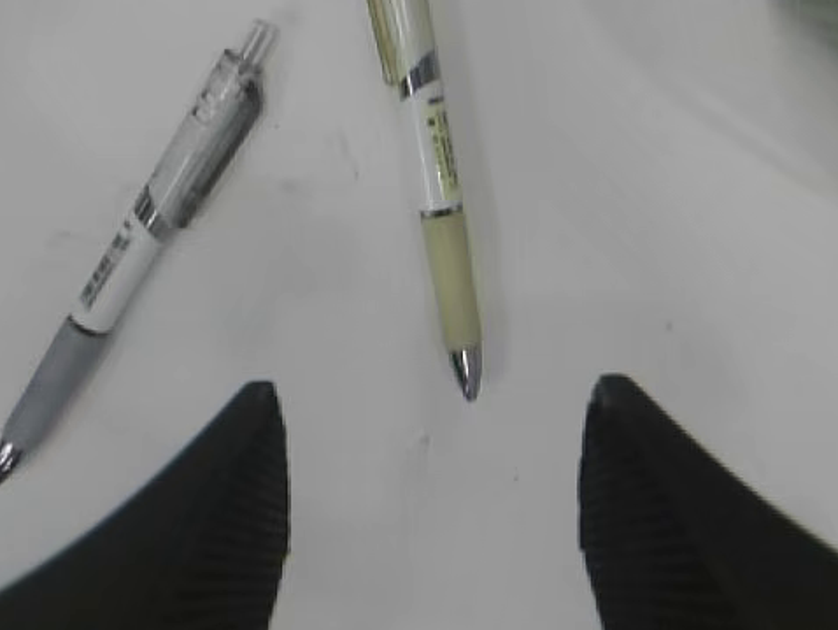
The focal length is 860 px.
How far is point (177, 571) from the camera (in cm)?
7.5
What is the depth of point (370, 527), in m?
0.26
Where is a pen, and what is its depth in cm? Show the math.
Location: (221, 116)
Opposite edges: (8, 476), (274, 26)
Apparent size = √((274 - 8)² + (476 - 26)²) = 523 px
True size ≈ 14.6 cm
Distance from the camera = focal length · true size / apparent size = 860 · 14.6 / 523 = 24.0 cm
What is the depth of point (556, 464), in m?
0.25
